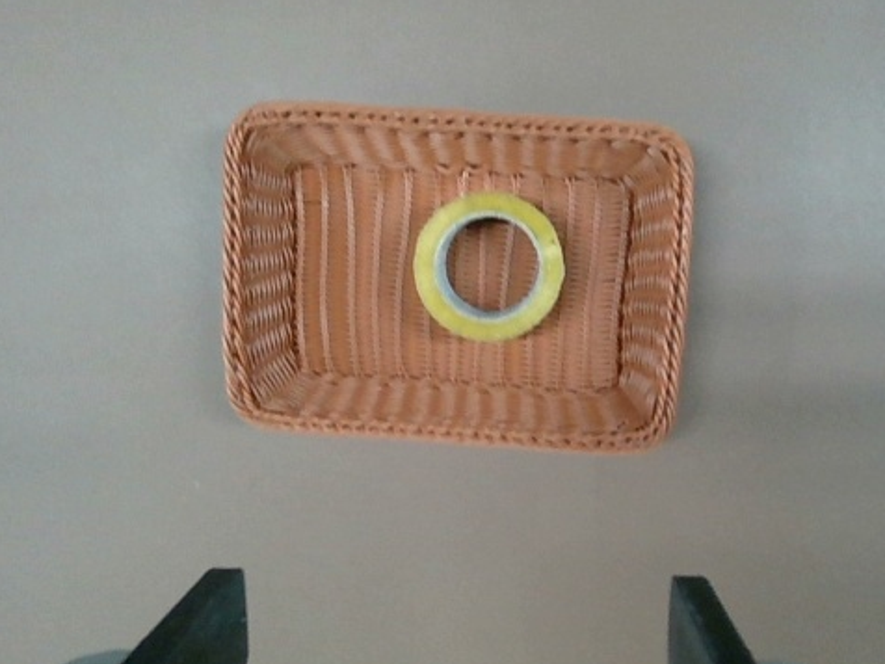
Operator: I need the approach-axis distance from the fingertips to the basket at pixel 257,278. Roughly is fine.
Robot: 16 inches
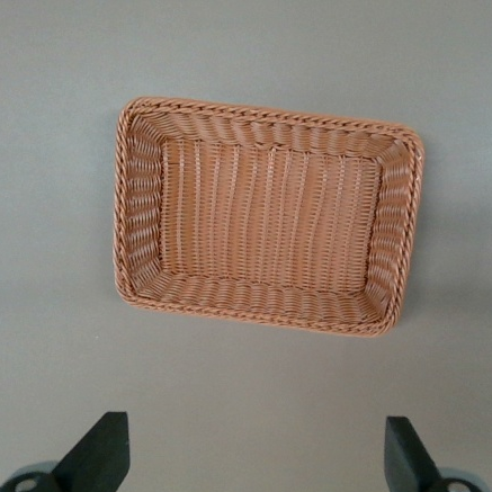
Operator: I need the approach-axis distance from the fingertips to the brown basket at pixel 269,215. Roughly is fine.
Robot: 16 inches
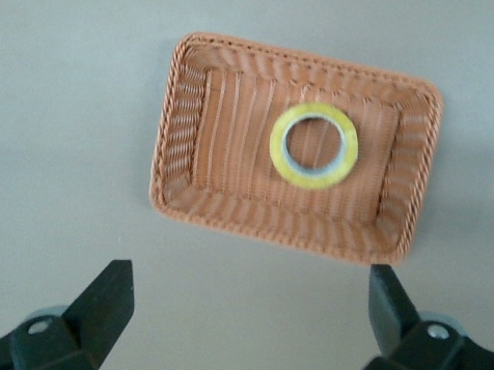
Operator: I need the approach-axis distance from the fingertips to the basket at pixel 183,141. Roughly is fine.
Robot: 15 inches
